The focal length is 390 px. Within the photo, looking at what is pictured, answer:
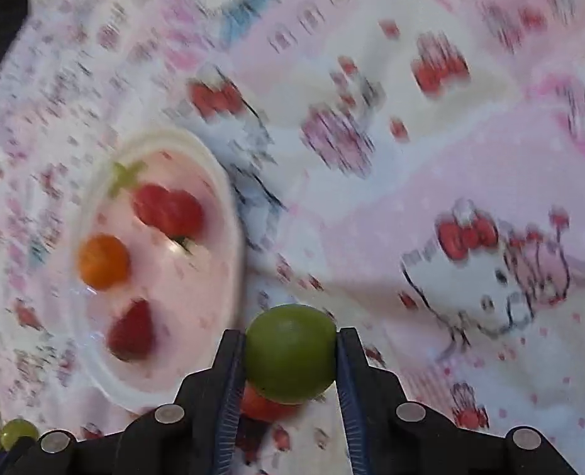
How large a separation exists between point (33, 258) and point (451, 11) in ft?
1.409

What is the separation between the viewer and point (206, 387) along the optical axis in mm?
87

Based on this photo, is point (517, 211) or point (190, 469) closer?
point (190, 469)

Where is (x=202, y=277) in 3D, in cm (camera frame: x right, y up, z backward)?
(-5.8, -2.5, -24.4)

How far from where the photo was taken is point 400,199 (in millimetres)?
163

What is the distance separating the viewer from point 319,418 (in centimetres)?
17.6

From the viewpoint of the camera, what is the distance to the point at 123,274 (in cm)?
27.8

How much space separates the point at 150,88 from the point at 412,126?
216 mm

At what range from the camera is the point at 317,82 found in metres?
0.199

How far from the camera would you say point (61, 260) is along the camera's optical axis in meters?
0.331

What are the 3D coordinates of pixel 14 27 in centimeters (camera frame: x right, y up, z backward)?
(-78.0, 59.6, -76.3)

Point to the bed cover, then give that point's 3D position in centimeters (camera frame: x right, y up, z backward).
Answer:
(526, 177), at (8.9, 2.3, -12.7)

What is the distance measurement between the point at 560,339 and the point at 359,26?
0.576 ft

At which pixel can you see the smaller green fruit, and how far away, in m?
(289, 353), 0.115 m

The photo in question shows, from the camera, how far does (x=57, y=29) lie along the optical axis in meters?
0.504

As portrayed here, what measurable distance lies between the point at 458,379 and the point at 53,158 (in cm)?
44.6

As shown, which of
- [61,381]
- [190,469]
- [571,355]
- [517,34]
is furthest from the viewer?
[61,381]

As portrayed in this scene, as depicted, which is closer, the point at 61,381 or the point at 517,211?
the point at 517,211

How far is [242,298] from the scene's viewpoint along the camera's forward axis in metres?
0.214
